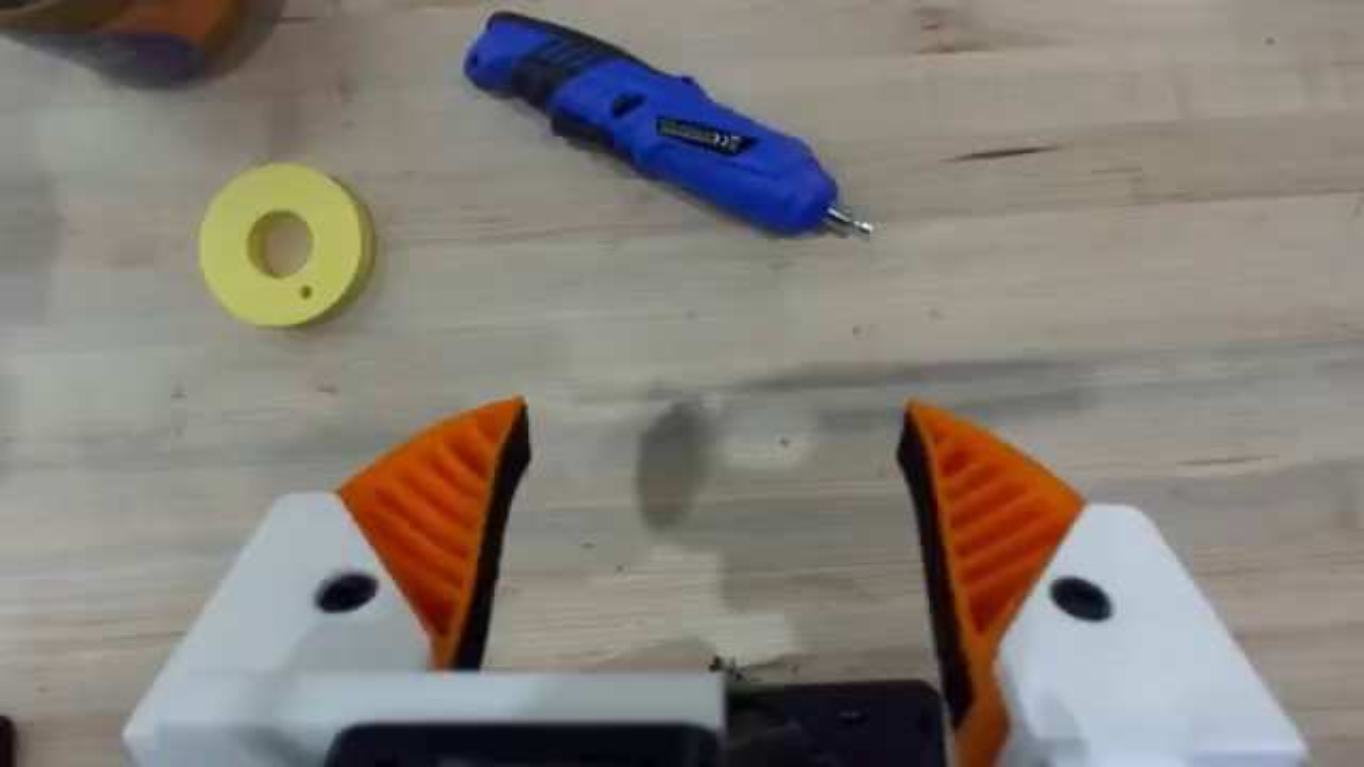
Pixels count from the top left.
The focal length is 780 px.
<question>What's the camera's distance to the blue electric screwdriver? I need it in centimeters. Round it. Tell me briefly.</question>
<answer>Looks like 40 cm.</answer>
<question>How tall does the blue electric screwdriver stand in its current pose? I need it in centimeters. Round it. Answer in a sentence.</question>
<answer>It stands 4 cm high.</answer>
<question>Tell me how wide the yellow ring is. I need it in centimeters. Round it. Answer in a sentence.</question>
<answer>I'd put it at 9 cm.</answer>
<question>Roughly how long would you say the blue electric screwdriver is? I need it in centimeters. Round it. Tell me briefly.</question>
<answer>Approximately 20 cm.</answer>
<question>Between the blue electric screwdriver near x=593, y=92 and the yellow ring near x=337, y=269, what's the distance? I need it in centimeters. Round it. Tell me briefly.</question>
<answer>Approximately 17 cm.</answer>
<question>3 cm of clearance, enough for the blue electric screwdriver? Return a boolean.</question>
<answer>false</answer>
